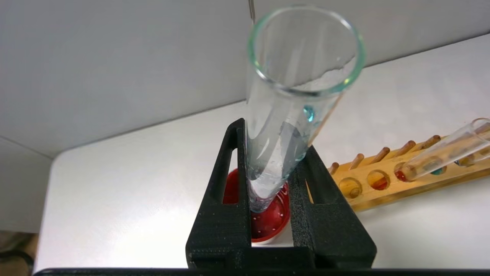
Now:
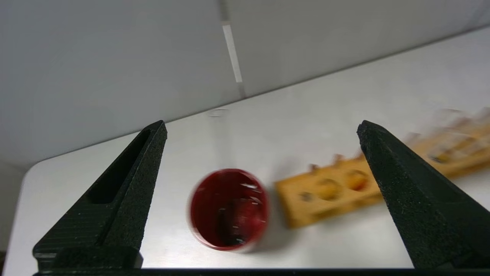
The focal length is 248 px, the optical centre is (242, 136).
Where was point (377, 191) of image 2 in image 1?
[397, 190]
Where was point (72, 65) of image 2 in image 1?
[103, 61]
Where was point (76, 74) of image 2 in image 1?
[106, 70]
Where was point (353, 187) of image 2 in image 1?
[373, 185]
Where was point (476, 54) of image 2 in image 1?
out of view
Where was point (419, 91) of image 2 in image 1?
[440, 92]
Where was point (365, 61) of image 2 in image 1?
[385, 59]
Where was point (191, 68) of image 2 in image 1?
[215, 65]
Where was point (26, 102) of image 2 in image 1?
[58, 95]
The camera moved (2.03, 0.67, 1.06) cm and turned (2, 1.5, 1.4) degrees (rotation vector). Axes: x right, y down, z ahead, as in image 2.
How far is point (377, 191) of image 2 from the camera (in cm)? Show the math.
Match in image 1: (397, 190)
Lens distortion: small
Corrected for the turn = (397, 190) rotated by (-2, -1.5, -1.4) degrees = (391, 194)
Parallax in x = 391 − 377 = 14 px
Pixels from centre = 391 − 242 = 149 px
Depth = (focal length × move right − pixels from centre × move ahead) ÷ parallax = (248 × 2.03 − 149 × 1.06) ÷ 14 = (503.44 − 157.94) ÷ 14 = 345.5 ÷ 14 = 24.7 cm
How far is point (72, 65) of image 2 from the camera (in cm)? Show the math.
Match in image 1: (103, 61)
Lens distortion: small
Corrected for the turn = (103, 61) rotated by (-2, -1.5, -1.4) degrees = (94, 73)
Parallax in x = 94 − 72 = 22 px
Pixels from centre = 94 − 242 = -148 px
Depth = (focal length × move right − pixels from centre × move ahead) ÷ parallax = (248 × 2.03 − (-148) × 1.06) ÷ 22 = (503.44 − (-156.88)) ÷ 22 = 660.32 ÷ 22 = 30.0 cm
